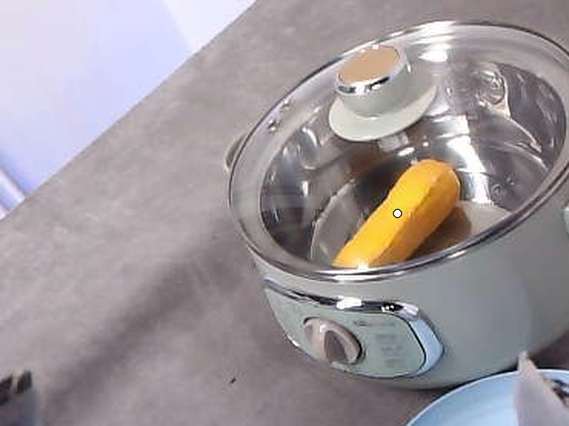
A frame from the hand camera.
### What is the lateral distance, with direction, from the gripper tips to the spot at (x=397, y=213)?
0.081 m to the right

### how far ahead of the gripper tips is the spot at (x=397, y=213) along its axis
0.345 m

